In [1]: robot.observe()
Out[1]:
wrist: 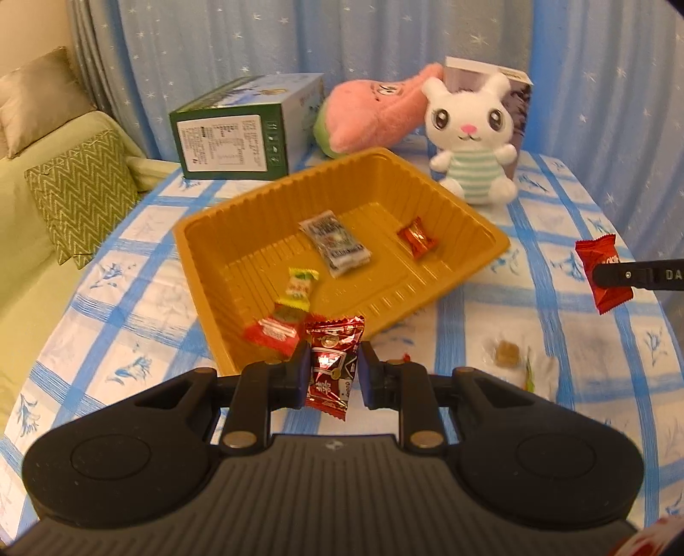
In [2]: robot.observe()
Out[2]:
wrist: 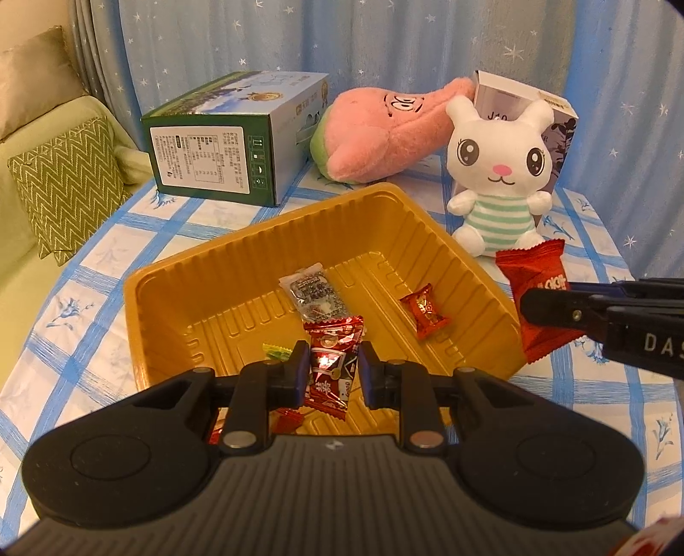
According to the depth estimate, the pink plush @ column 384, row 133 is 37.3 cm from the camera.
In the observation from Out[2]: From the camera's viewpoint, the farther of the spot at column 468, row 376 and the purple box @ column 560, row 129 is the purple box @ column 560, row 129.
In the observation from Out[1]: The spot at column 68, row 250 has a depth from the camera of 83.2 cm.
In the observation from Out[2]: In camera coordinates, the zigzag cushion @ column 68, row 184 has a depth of 72.9 cm.
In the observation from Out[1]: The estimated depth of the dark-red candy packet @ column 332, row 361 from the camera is 14.7 cm.
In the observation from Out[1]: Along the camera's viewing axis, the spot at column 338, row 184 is 37.5 cm out.
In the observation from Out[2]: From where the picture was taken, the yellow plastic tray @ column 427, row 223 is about 27.9 cm away.
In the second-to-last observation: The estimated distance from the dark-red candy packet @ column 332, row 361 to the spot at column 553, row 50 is 73.4 cm.
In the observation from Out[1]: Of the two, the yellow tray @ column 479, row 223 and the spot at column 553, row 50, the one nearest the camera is the yellow tray @ column 479, row 223.
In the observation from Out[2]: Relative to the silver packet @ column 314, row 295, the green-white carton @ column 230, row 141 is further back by 7.2 cm.
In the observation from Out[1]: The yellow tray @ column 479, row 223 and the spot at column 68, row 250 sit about 120.5 cm from each other.
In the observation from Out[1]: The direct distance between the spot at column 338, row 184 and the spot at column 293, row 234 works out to 8.2 cm.
